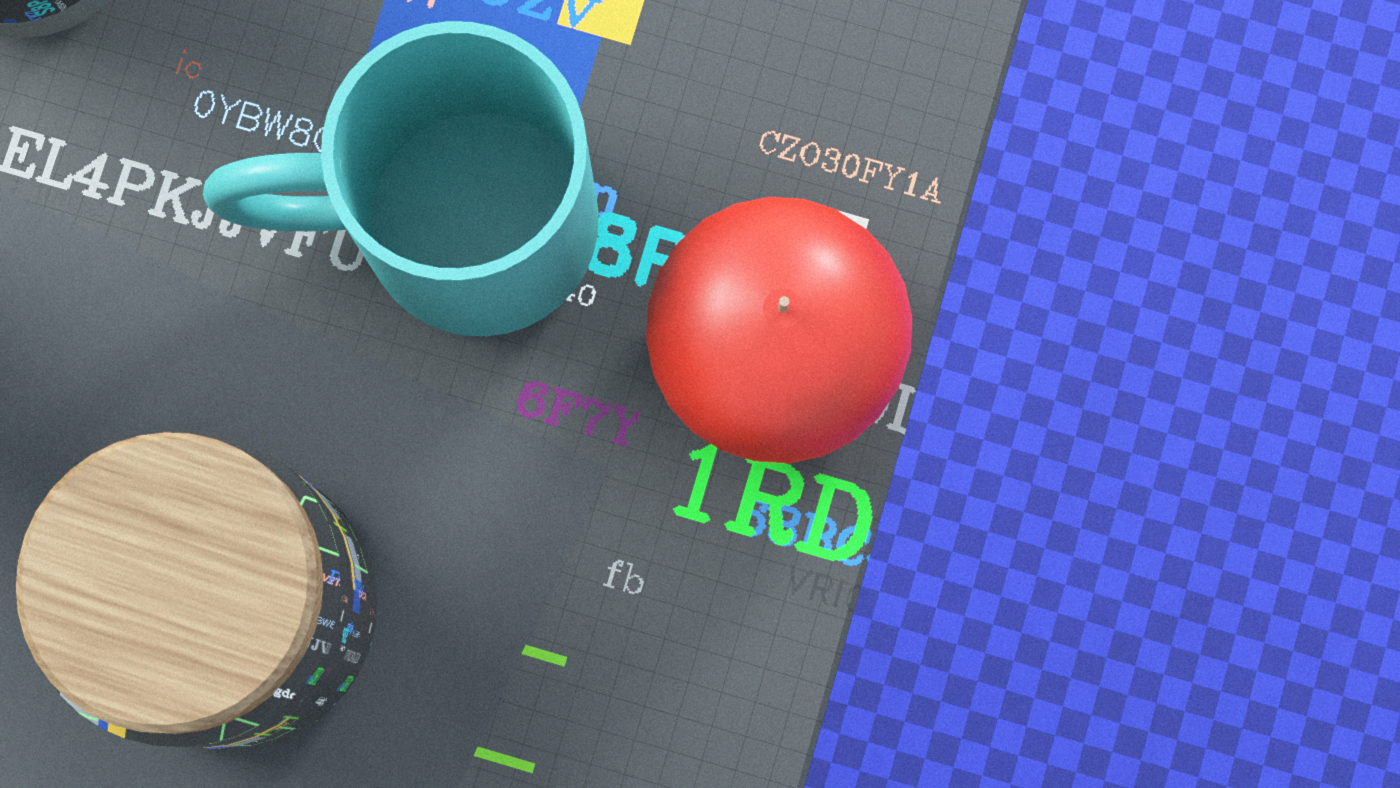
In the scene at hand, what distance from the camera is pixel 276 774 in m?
0.717

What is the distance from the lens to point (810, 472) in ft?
2.393

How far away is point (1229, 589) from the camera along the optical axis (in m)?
1.644

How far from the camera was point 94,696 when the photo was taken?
0.618 metres

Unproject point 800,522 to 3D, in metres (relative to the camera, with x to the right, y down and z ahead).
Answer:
(0.028, 0.036, 0.727)

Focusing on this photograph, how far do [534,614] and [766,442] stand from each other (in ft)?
0.297

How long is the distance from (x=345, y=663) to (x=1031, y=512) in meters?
1.016

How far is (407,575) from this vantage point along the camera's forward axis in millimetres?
725

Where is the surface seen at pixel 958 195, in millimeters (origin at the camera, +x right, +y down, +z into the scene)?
(75, -57, 741)

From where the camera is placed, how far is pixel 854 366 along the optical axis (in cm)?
67.3

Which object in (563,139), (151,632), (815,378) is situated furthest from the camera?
(563,139)

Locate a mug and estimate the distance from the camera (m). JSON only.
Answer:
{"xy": [443, 178], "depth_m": 0.737}

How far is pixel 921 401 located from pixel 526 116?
37.52 inches

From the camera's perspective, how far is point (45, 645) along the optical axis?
62.0cm

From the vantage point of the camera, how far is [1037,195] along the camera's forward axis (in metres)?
1.681

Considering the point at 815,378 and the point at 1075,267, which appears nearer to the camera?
the point at 815,378

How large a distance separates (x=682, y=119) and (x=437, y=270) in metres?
0.122

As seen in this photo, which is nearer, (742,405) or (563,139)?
(742,405)
